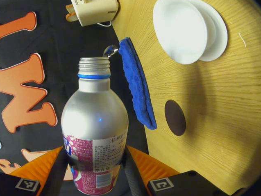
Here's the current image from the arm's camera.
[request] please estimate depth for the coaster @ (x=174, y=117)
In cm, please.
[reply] Approximately 32.1 cm
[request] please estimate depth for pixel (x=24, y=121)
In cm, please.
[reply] Approximately 45.4 cm
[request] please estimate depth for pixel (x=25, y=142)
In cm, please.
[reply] Approximately 47.0 cm
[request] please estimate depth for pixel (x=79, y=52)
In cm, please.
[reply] Approximately 54.0 cm
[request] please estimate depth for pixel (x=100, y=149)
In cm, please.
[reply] Approximately 9.7 cm
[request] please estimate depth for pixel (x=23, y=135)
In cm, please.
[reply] Approximately 46.5 cm
